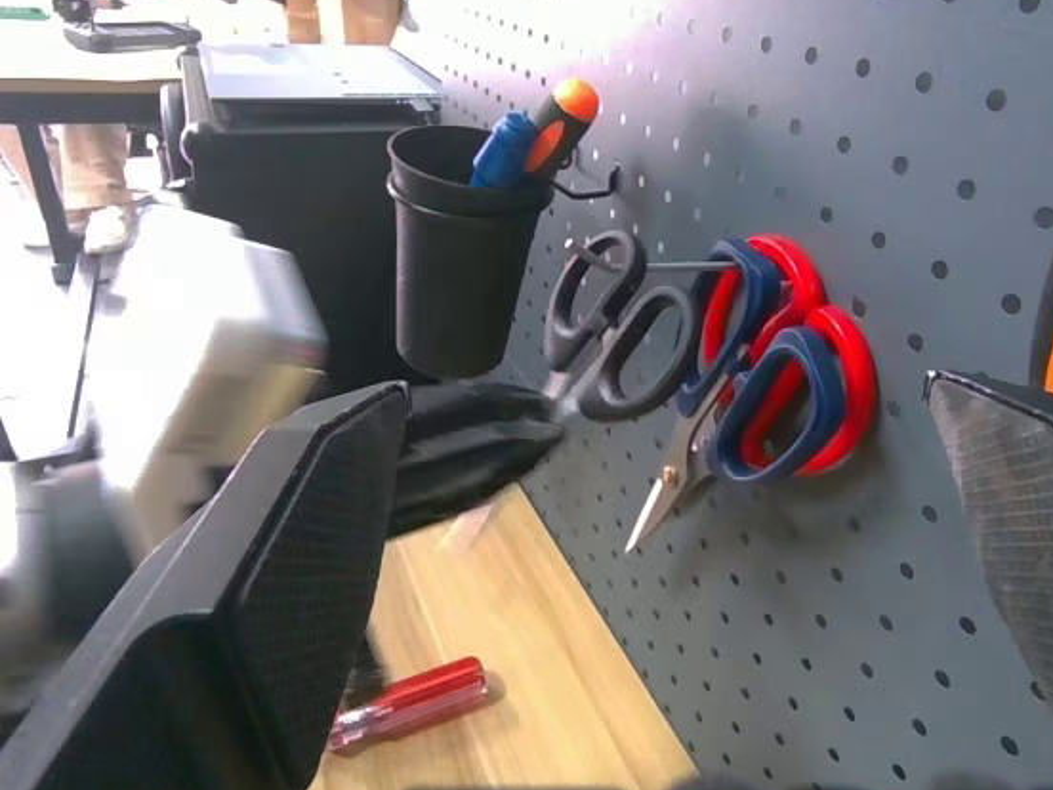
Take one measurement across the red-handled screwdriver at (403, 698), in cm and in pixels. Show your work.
Actual size ≈ 2.7 cm
Opposite edges: (397, 681), (414, 729)
Size in pixels = √((414 − 397)² + (729 − 681)²) = 51 px
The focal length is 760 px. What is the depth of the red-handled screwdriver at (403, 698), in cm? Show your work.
Distance from the camera = focal length × actual size / size in pixels = 760 × 2.7 / 51 = 40.2 cm
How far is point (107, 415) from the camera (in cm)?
18.9
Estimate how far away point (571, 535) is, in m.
0.578
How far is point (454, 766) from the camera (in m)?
0.392
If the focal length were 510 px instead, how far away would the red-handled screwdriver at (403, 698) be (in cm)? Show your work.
Distance from the camera = focal length × actual size / size in pixels = 510 × 2.7 / 51 = 27.0 cm
